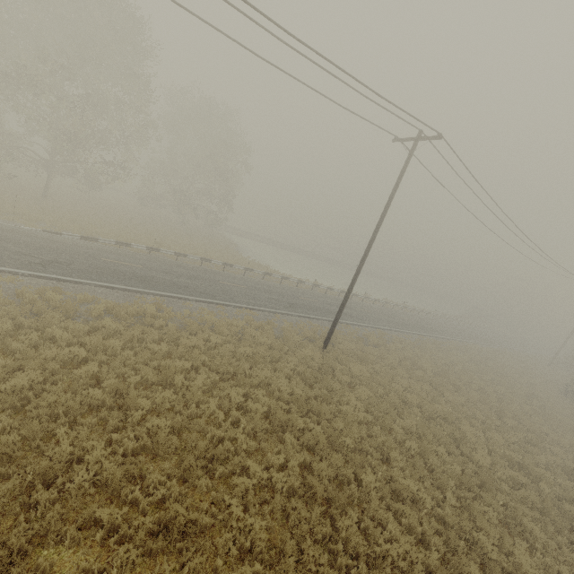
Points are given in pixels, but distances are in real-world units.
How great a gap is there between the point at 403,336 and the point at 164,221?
33.0m

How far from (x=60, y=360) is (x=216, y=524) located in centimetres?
654

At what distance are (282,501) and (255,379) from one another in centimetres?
444

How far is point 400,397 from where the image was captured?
561 inches

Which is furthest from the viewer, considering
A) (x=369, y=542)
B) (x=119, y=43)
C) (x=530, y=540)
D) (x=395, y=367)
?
(x=119, y=43)

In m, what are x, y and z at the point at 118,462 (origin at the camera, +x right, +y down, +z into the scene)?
(-3.65, 3.81, 6.23)

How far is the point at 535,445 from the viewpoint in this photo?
14.6m

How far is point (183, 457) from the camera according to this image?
7344 millimetres

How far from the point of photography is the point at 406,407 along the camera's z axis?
12.9 metres

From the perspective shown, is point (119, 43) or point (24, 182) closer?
point (119, 43)

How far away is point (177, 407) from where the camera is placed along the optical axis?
8445 mm

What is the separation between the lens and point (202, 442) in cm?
721

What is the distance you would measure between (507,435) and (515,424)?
6.18ft

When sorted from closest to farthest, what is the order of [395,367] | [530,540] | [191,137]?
1. [530,540]
2. [395,367]
3. [191,137]

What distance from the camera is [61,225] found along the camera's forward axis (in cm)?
2028

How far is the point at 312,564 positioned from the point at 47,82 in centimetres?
3024

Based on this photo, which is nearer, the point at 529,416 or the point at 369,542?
the point at 369,542

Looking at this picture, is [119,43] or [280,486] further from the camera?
[119,43]

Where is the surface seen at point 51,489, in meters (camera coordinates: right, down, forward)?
(-4.43, 3.81, 5.40)

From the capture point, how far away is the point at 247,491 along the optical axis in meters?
6.68

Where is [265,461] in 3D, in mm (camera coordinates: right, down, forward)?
(-592, 4701, 7734)

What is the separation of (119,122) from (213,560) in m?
30.7
